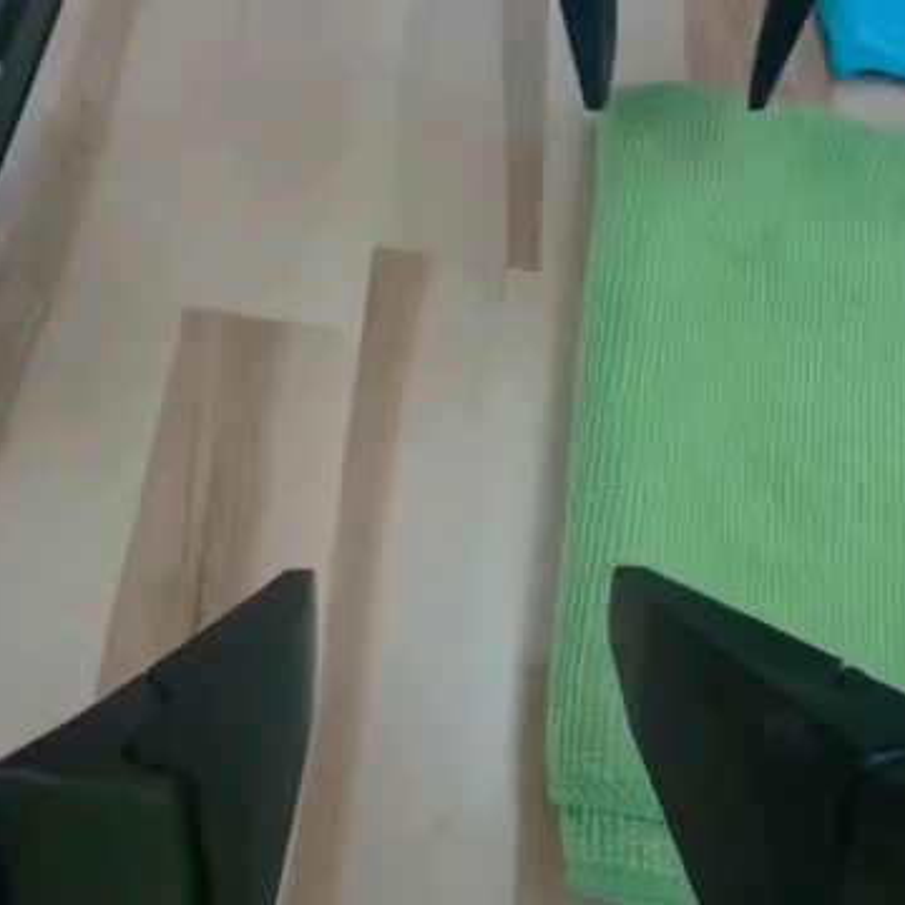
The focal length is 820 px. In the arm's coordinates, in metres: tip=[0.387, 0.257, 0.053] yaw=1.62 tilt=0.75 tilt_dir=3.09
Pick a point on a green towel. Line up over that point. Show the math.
Green towel: at (876, 441)
Going straight down, the gripper lands at: (406, 665)
Offset right in the picture: about 0.118 m
Offset up in the picture: about 0.056 m
Picture right, in the arm's axes = (cos(yaw), sin(yaw)) = (cos(1.62), sin(1.62)) = (-0.049, 0.999)
Picture up, in the arm's axes = (-sin(yaw), cos(yaw)) = (-0.999, -0.049)
Move = offset right * picture right + offset up * picture up = 0.118 * (-0.049, 0.999) + 0.056 * (-0.999, -0.049) = (-0.062, 0.115) m
Goal = tip + move = (0.387, 0.257) + (-0.062, 0.115) = (0.325, 0.372) m
Length of the move = sqrt((-0.062)^2 + 0.115^2) = 0.131 m
Lined up already (within 0.02 m)? 0.131 >= 0.02, so no
